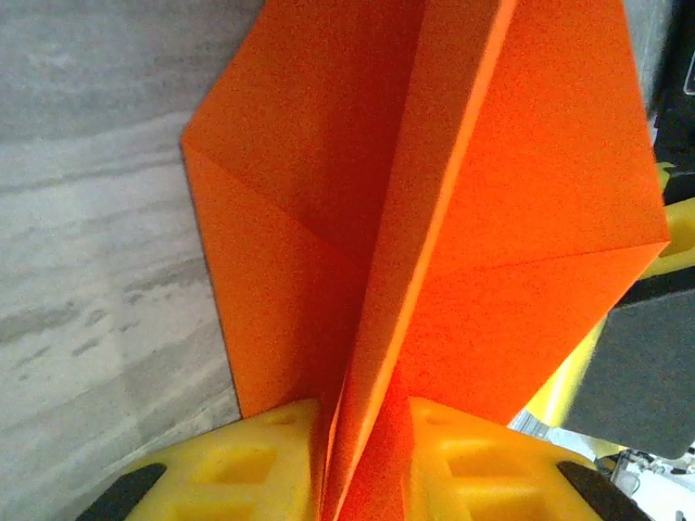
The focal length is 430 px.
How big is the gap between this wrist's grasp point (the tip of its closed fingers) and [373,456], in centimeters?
1.7

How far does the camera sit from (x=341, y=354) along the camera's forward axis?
0.07 meters

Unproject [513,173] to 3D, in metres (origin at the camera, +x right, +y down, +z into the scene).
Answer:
(0.026, -0.014, 0.069)

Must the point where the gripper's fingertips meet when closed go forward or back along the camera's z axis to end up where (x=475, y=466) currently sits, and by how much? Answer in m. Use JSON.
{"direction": "back", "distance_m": 0.023}

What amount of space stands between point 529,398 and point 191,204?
0.229ft

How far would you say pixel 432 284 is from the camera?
7.3 centimetres

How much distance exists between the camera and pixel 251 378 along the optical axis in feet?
0.24

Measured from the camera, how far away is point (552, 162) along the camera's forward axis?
0.07m

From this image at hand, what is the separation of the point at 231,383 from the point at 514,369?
52 mm

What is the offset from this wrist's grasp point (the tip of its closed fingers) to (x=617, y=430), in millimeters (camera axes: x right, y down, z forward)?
(58, 3, 2)

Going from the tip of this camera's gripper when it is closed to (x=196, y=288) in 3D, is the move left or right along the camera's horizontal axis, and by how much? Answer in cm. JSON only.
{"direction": "left", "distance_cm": 2.5}

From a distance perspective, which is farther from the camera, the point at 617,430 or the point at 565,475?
the point at 617,430

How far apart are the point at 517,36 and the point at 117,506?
0.09m

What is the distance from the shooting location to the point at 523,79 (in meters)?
0.07

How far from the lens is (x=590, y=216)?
2.71 inches

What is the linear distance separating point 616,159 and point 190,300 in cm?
7.1

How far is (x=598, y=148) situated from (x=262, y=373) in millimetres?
67

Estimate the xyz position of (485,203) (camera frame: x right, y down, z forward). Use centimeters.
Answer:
(2.2, -0.9, 6.9)

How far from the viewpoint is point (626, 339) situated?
0.262 feet

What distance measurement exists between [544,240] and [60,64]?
0.07 m

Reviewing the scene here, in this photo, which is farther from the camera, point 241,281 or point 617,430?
point 617,430

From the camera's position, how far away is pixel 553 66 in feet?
0.22

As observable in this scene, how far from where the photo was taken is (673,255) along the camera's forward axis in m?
0.08

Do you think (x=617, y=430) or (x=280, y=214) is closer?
(x=280, y=214)

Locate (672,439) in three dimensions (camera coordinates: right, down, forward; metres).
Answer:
(0.072, 0.040, 0.095)
